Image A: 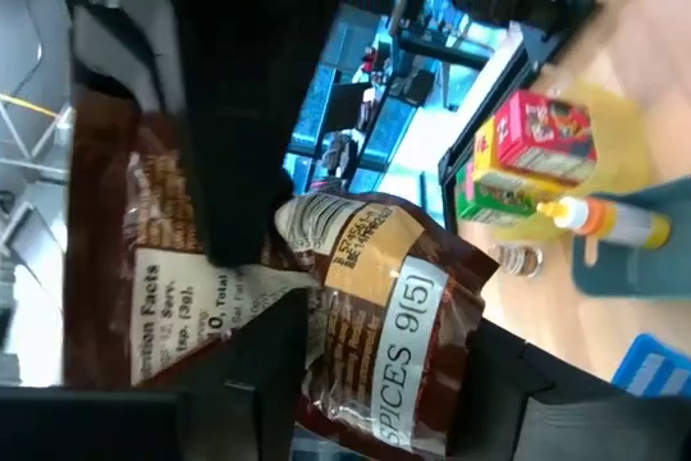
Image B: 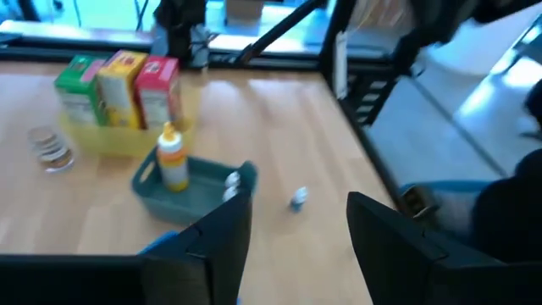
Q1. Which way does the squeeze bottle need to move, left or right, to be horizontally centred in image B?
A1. right

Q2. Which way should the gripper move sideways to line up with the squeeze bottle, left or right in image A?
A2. right

